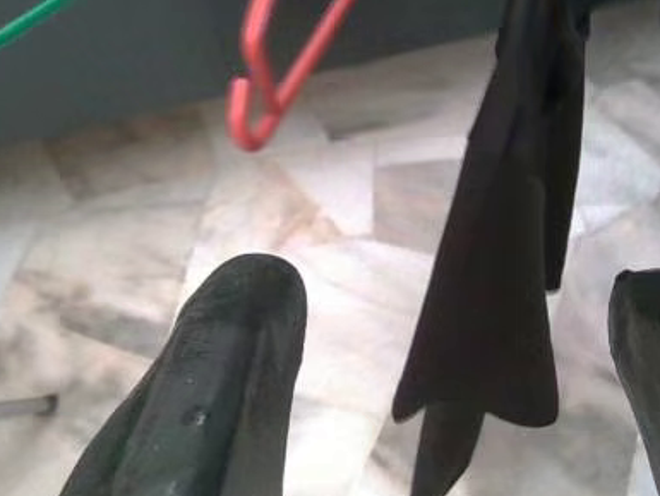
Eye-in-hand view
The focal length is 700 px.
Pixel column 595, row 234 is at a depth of 111.1cm.
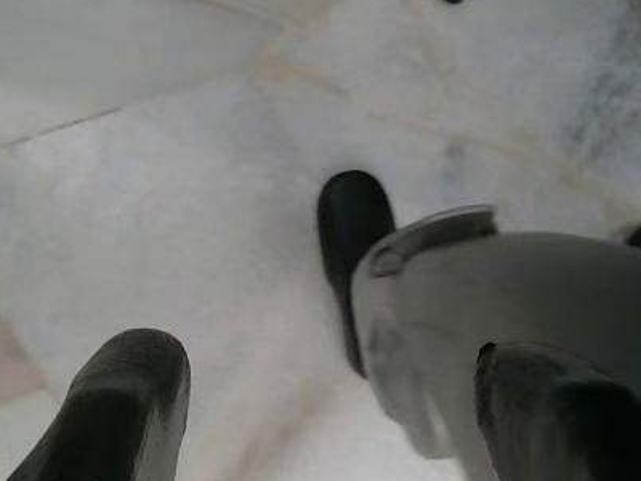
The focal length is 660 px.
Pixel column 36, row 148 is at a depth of 59.2cm.
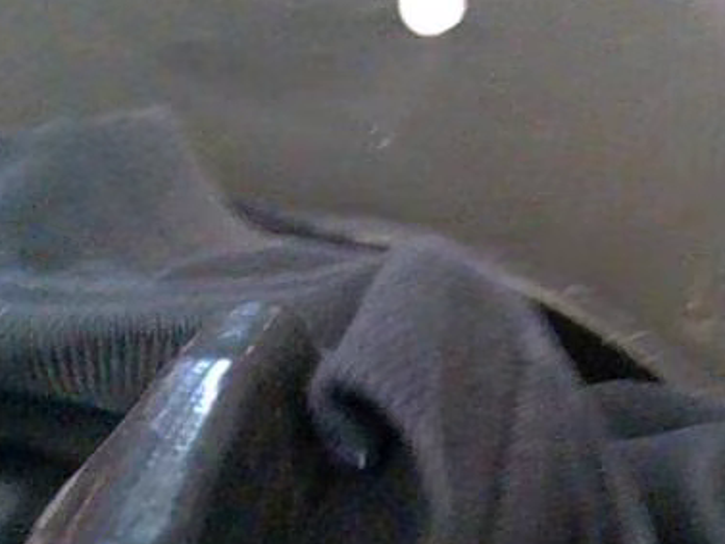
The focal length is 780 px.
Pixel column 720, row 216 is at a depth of 28.7cm.
